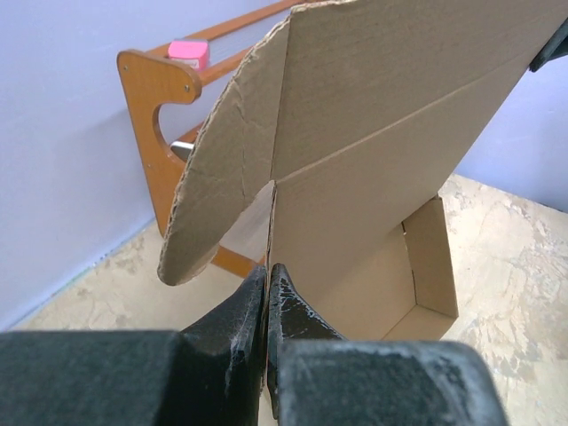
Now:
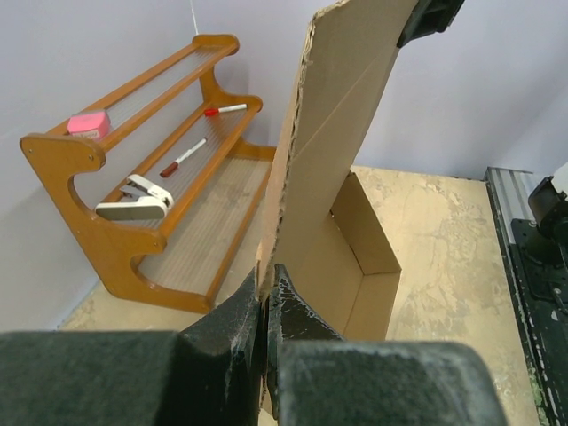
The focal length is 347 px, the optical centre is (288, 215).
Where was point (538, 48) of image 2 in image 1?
out of view
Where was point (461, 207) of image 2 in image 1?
[548, 239]
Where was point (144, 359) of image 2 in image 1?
on the gripper
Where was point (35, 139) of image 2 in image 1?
[134, 56]
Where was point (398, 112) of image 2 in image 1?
[501, 119]
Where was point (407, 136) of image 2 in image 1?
[503, 147]
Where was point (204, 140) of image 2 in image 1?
hidden
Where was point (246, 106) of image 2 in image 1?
hidden
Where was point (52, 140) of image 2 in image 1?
[152, 61]
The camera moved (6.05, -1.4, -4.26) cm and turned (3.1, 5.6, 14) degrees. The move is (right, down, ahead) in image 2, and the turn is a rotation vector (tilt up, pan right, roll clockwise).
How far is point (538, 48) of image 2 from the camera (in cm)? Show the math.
Same point in image 1: out of view, so can't triangulate
Depth by eye ≈ 66.7 cm
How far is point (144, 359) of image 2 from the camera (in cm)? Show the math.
Same point in image 1: it moves with the camera, so can't triangulate
Depth by eye ≈ 3.1 cm
